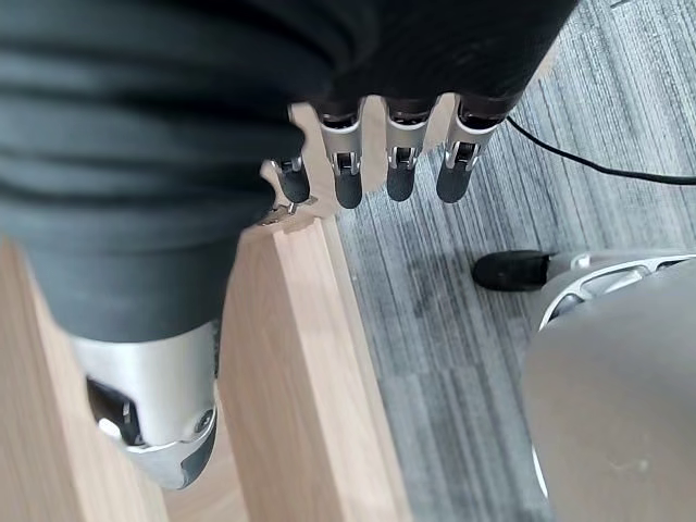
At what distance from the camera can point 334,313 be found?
2.140ft

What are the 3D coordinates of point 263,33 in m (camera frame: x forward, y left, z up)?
(0.047, 0.009, 0.033)

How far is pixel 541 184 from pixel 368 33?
1.978 ft

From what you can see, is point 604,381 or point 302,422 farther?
point 302,422

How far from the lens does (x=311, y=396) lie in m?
0.675

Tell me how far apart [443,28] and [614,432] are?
138mm

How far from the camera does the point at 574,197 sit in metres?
0.539

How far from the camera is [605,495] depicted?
4.74 inches

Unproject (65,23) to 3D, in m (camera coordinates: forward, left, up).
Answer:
(0.036, 0.028, 0.027)

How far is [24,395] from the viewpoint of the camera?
39.8cm

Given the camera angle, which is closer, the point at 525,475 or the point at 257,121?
the point at 257,121

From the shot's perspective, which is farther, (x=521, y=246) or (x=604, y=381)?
(x=521, y=246)

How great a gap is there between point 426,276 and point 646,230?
32.3cm

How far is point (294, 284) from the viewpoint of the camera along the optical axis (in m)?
0.682

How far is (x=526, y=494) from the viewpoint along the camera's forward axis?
57.9 centimetres

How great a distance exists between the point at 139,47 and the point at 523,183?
63.9 cm

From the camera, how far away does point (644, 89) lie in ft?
1.634

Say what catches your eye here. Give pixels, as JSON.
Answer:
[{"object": "carpet", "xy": [457, 327]}]
